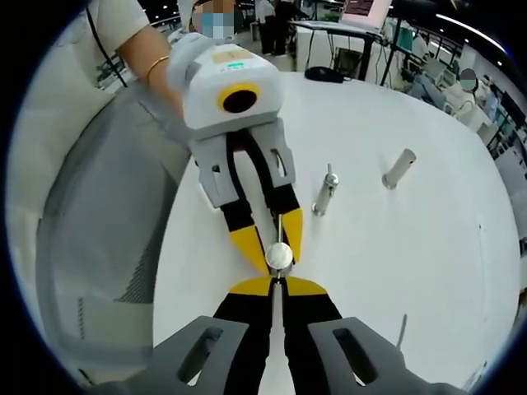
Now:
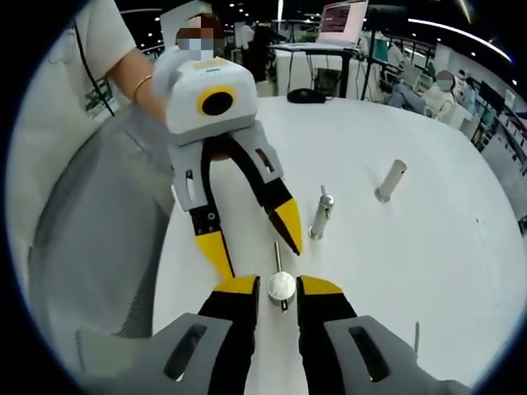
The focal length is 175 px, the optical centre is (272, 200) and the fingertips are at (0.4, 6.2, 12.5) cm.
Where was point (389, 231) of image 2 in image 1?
[391, 219]
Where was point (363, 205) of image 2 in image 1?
[369, 189]
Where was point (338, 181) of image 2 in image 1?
[347, 162]
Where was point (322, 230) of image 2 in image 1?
[325, 208]
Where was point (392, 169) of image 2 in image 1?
[401, 158]
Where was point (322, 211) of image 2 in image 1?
[326, 188]
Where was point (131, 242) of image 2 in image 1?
[139, 209]
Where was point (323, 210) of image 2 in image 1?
[327, 188]
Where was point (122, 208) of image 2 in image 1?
[131, 176]
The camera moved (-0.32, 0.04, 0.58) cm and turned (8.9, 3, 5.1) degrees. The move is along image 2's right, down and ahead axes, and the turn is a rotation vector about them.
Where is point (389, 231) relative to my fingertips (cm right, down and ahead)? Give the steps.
Same point in image 1: (391, 219)
Lens distortion: too large to triangulate
Depth ≈ 18.7 cm
Right of the camera ≈ 15.3 cm
Down from the camera ≈ 4.0 cm
Offset = (right, down, depth) - fingertips = (15.3, 4.0, 18.7) - (0.4, 6.2, 12.5) = (14.9, -2.2, 6.2) cm
Would the fingertips close on that exact spot? no
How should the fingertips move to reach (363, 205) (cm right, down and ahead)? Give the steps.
Same point in image 1: (369, 189)
Lens distortion: too large to triangulate
Depth ≈ 21.5 cm
Right of the camera ≈ 12.4 cm
Down from the camera ≈ 0.6 cm
Offset = (right, down, depth) - fingertips = (12.4, 0.6, 21.5) - (0.4, 6.2, 12.5) = (12.0, -5.6, 9.0) cm
Would the fingertips close on that exact spot? no
